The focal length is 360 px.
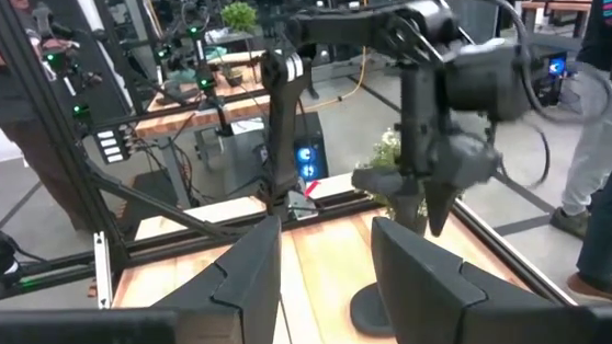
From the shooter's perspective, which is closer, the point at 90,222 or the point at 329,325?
the point at 329,325

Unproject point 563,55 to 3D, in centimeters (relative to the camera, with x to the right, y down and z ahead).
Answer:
(231.3, -105.0, 320.5)

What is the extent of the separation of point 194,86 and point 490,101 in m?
2.061

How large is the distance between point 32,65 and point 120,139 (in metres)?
1.293

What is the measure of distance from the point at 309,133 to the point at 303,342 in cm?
178.9

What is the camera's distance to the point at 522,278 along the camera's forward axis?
60.5cm

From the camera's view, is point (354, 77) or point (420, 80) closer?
point (420, 80)

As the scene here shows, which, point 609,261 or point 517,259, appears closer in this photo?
point 517,259

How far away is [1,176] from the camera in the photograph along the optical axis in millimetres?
3612

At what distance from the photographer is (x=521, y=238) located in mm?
1932

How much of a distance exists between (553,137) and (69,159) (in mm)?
3296

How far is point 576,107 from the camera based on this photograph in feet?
10.748

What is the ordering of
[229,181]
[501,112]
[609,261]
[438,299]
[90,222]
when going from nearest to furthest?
[438,299] → [501,112] → [90,222] → [609,261] → [229,181]

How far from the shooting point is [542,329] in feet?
0.147

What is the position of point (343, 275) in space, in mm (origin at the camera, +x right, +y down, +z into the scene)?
(71, 194, 671)

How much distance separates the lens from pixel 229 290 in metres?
0.062

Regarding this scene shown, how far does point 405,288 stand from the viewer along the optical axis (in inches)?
3.30

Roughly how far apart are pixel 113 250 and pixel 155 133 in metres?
1.032

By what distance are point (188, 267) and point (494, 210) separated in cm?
198.6

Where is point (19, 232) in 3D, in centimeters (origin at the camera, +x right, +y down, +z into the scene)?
(-213.8, 45.4, 260.8)

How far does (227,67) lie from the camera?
2206 millimetres

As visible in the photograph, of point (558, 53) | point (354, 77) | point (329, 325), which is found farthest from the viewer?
point (354, 77)

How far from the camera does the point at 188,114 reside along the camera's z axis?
5.655ft
